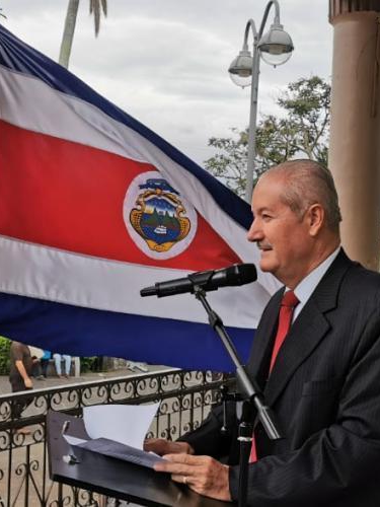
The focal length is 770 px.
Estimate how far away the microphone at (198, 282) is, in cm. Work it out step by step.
Opposite edges: (139, 293), (257, 271)
Physical span across the line of sight ≈ 38.9 cm
Span in pixels = √((257 − 139)² + (293 − 271)²) = 120 px
Distance from the camera = focal length × physical span / span in pixels = 770 × 38.9 / 120 = 249.6 cm
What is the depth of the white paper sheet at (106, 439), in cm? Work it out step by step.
Opposite edges: (63, 434), (147, 434)
Physical span across the line of sight ≈ 26.0 cm
Span in pixels = 147 − 63 = 84 px
Distance from the camera = focal length × physical span / span in pixels = 770 × 26.0 / 84 = 238.3 cm
